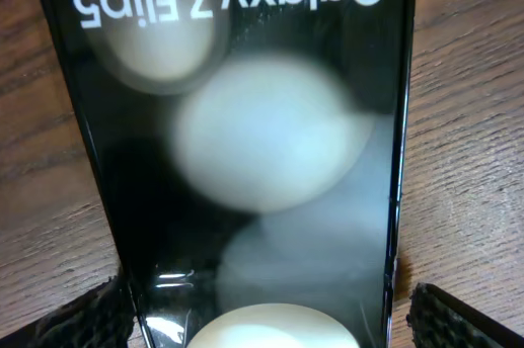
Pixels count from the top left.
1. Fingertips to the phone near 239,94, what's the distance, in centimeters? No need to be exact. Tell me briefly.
Right now, the phone near 239,94 is 6 cm from the gripper tips.
